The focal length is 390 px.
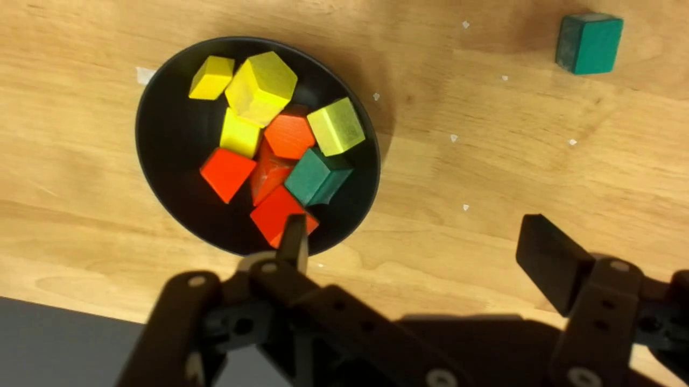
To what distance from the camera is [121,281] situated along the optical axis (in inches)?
17.30

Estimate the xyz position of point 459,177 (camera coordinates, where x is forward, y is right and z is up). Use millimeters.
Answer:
(344, 99, 16)

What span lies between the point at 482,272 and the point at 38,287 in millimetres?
494

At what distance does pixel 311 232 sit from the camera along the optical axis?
328 mm

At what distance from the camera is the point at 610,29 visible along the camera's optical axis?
0.245 metres

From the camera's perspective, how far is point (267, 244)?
0.333 meters

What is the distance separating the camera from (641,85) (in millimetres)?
294

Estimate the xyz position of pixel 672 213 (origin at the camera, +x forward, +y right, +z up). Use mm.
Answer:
(347, 286, -15)

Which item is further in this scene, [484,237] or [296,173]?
[484,237]

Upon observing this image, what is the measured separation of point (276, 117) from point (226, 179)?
0.204ft

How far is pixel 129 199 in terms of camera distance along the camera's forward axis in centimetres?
38.1

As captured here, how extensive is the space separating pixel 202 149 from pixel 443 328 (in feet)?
0.939

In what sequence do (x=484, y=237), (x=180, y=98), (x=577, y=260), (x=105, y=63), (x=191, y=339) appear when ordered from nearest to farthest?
(x=191, y=339), (x=577, y=260), (x=180, y=98), (x=105, y=63), (x=484, y=237)

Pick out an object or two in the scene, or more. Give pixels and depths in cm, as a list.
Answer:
- black bowl (171, 142): 30.3 cm

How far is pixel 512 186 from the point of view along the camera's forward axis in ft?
1.132

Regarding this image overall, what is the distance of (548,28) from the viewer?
10.97 inches

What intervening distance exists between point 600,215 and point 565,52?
0.162m

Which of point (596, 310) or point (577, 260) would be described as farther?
point (577, 260)
